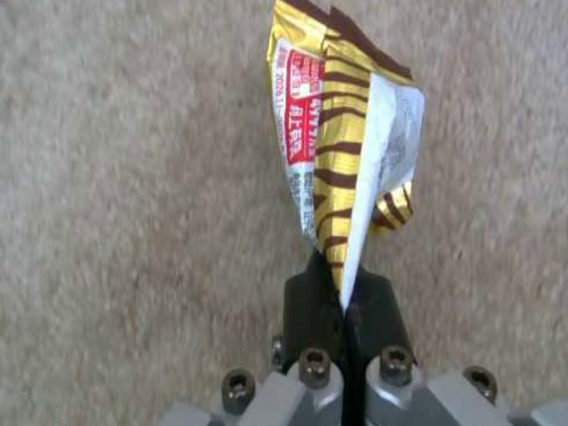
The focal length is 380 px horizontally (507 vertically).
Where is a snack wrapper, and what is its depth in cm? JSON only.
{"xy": [347, 104], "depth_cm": 11.4}
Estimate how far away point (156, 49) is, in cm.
15.2
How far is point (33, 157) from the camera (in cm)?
14.2
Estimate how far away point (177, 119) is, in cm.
14.8
